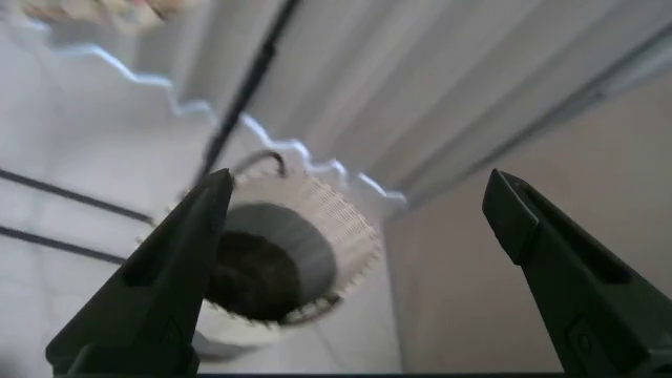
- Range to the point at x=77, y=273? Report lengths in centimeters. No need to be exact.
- Looks like 83 cm.
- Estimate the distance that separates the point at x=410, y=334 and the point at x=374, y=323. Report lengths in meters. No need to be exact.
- ~0.14 m
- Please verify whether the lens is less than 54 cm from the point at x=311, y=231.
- No.
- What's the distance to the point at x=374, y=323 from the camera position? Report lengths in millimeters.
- Estimated at 1238 mm.
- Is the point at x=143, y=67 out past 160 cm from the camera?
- No.
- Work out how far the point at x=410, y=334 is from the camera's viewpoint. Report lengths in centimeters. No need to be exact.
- That's 125 cm.
